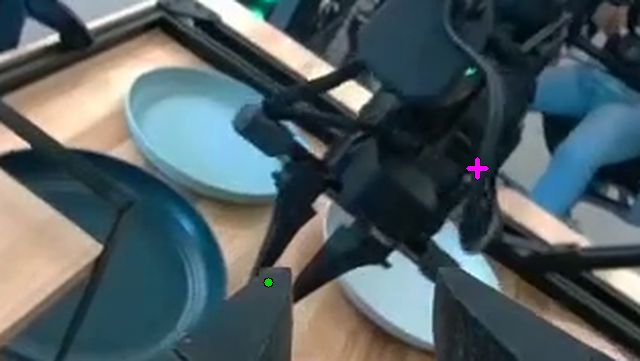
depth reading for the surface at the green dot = 0.098 m
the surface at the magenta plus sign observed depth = 0.372 m
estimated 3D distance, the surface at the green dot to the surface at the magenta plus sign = 0.291 m
